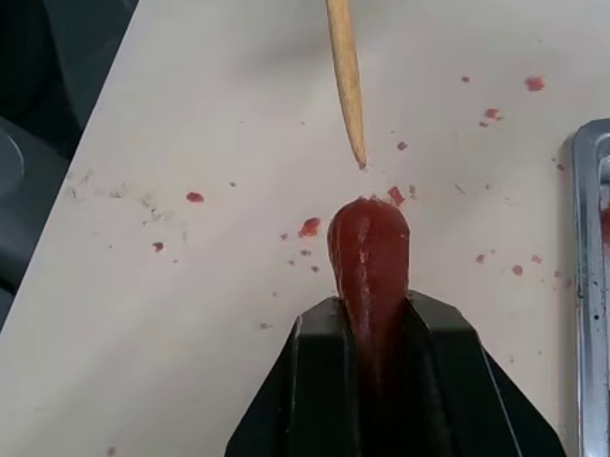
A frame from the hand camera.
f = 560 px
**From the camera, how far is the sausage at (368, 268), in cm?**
I'd estimate 8.5 centimetres.

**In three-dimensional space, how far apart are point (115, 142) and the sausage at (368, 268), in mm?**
Somewhere around 161 millimetres.

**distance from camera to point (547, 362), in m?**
0.164 metres, roughly.

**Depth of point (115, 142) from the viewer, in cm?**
Approximately 21.9 centimetres.

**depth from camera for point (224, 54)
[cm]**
23.8 centimetres, roughly.

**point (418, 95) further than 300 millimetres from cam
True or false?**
False

